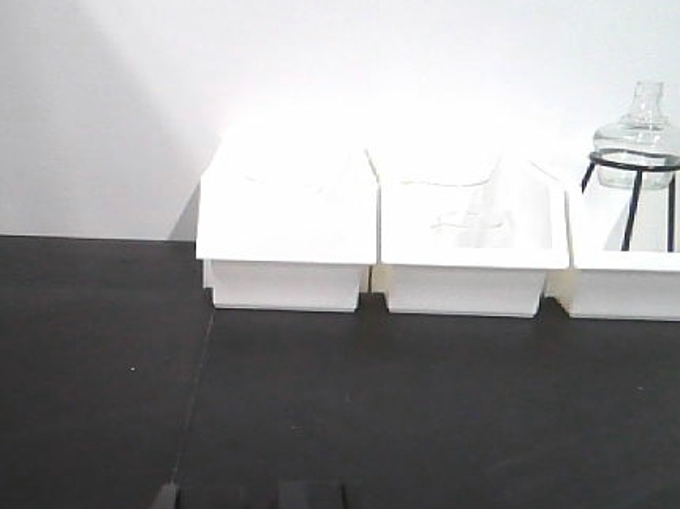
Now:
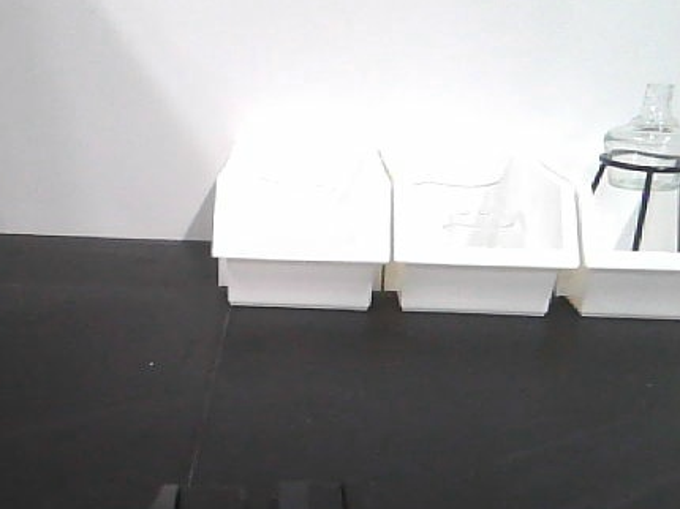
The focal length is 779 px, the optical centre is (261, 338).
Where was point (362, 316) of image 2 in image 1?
[349, 318]
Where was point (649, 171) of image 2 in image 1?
[638, 170]
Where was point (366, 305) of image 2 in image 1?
[352, 307]
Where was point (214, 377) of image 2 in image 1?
[197, 381]
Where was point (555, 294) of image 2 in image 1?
[544, 295]
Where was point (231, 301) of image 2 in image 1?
[216, 303]
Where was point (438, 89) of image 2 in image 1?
[426, 87]
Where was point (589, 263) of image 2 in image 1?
[578, 263]
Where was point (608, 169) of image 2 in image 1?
[597, 168]
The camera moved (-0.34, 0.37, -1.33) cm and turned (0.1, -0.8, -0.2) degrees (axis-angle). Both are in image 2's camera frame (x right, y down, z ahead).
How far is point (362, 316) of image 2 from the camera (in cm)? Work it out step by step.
Same point in image 1: (349, 318)
Lens distortion: small
Corrected for the turn = (349, 318) rotated by (-0.1, 0.8, 0.2) degrees = (360, 320)
Parallax in y = 320 − 316 = 4 px, too small to triangulate
Depth by eye ≈ 69.4 cm
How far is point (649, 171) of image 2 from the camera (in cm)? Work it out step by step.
Same point in image 1: (638, 170)
Lens distortion: small
Corrected for the turn = (638, 170) rotated by (-0.1, 0.8, 0.2) degrees = (652, 172)
Parallax in x = 652 − 649 = 3 px, too small to triangulate
Depth by eye ≈ 68.3 cm
